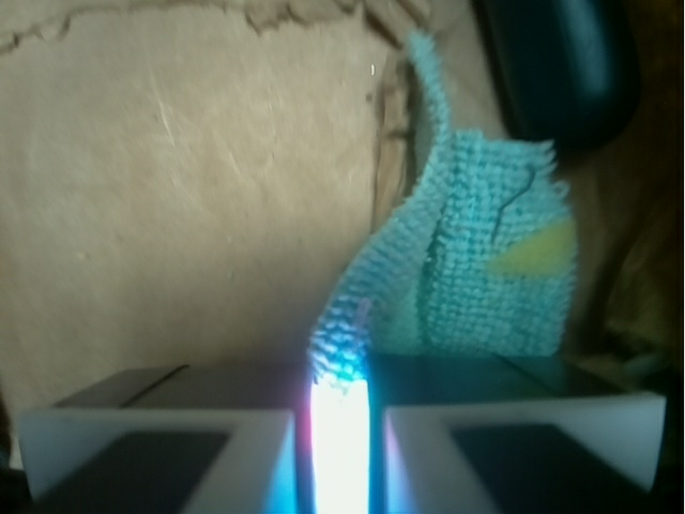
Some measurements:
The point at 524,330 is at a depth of 2.5 inches.
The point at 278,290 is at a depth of 3.1 inches.
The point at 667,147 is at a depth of 2.8 inches.
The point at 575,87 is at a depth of 2.5 inches.
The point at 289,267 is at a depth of 3.1 inches.
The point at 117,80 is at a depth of 2.8 inches.
